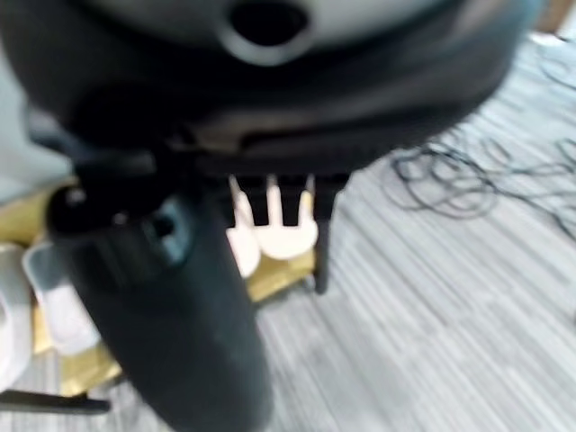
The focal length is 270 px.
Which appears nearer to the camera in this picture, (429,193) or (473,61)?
(473,61)

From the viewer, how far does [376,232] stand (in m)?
0.668

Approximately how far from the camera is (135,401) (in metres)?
0.535

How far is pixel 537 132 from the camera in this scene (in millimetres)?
769

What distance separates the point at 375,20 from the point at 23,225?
0.624 m

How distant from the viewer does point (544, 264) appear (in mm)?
570

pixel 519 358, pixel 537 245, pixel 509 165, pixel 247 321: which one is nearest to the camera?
pixel 247 321

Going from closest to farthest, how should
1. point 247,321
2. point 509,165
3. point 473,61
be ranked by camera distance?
1. point 473,61
2. point 247,321
3. point 509,165

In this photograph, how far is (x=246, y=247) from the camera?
380mm

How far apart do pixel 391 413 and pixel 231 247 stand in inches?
21.26

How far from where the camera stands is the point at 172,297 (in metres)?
0.062

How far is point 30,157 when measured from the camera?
0.399 m

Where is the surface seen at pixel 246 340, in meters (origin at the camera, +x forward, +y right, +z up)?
(0.082, -0.012, -0.035)

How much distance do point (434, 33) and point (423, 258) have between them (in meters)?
0.649

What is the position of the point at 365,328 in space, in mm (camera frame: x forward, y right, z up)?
(551, 160, -209)

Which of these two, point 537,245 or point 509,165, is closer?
point 537,245

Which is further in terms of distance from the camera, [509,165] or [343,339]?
[509,165]

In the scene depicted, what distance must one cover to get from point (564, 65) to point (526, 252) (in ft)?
2.716

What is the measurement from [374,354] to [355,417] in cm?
11.1

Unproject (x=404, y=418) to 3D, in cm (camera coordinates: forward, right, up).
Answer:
(46.1, 20.0, -33.0)

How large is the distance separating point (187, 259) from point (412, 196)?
2.433ft

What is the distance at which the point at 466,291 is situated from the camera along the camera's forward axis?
0.562m

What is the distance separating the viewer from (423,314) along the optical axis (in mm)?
549
